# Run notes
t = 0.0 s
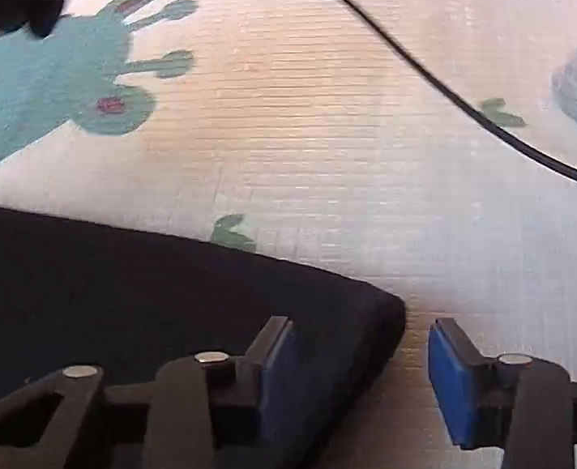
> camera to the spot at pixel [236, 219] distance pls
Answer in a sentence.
Along the camera's viewing axis, the spot at pixel [236, 219] is 26.3 cm out.
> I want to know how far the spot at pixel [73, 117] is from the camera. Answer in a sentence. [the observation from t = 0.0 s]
The spot at pixel [73, 117] lies at roughly 34.0 cm from the camera.
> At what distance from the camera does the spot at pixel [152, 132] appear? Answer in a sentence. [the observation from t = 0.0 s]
Judging by eye, the spot at pixel [152, 132] is 31.3 cm from the camera.
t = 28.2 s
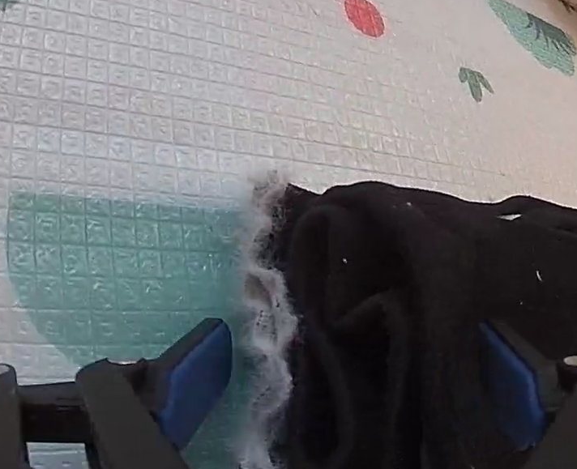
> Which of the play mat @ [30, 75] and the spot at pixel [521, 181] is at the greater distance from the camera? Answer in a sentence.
Between the play mat @ [30, 75] and the spot at pixel [521, 181], the more distant from the lens is the spot at pixel [521, 181].
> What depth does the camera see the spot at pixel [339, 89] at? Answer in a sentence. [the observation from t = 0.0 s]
The camera is separated from the spot at pixel [339, 89] by 30.2 cm.
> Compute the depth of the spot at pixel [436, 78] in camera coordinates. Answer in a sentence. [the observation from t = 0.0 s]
Measured from the camera, the spot at pixel [436, 78] is 29.1 cm away.
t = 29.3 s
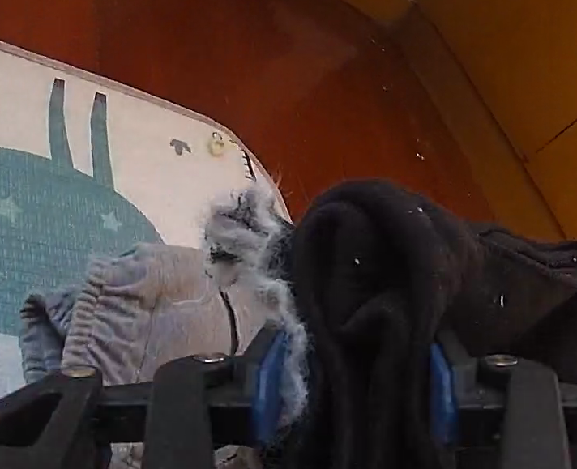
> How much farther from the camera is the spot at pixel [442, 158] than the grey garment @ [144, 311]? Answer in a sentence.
The distance from the camera to the spot at pixel [442, 158] exceeds that to the grey garment @ [144, 311] by 88.6 cm.
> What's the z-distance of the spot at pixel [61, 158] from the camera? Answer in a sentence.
From the viewpoint of this photo, the spot at pixel [61, 158] is 49.4 cm away.
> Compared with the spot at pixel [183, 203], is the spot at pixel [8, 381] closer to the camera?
yep
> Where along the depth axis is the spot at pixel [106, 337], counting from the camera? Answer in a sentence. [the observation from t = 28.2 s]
The spot at pixel [106, 337] appears at a camera distance of 15.3 cm.
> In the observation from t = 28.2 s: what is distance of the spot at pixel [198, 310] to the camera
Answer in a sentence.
The spot at pixel [198, 310] sits 17.1 cm from the camera.
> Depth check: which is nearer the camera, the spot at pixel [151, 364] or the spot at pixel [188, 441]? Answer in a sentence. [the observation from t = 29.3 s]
Depth-wise, of the spot at pixel [151, 364] and the spot at pixel [188, 441], the nearer is the spot at pixel [188, 441].
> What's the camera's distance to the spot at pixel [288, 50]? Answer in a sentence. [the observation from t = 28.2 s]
Seen from the camera, the spot at pixel [288, 50] lies at a depth of 23.4 cm.
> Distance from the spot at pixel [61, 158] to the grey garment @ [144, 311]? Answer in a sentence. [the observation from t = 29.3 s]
The vector from the grey garment @ [144, 311] to the spot at pixel [61, 158] has a length of 24.8 cm.
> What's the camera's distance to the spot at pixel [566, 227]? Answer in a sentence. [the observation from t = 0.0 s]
The depth of the spot at pixel [566, 227] is 22.3 cm.
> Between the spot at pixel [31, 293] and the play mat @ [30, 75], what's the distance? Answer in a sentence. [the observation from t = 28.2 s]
The direct distance between the spot at pixel [31, 293] and the play mat @ [30, 75] works out to 6.8 cm.
